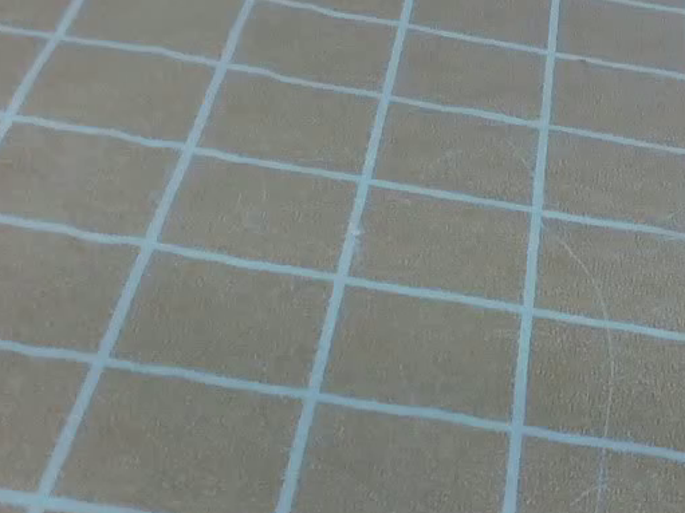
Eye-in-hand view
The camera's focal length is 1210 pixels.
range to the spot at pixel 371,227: 317 millimeters
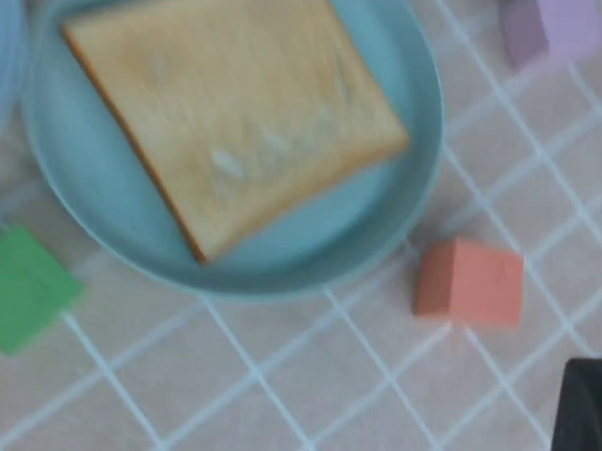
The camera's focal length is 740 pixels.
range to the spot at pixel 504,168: 382 millimeters
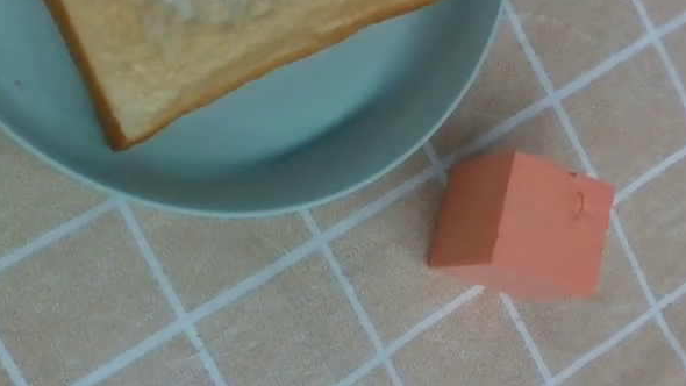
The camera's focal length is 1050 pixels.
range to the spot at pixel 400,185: 330 millimeters
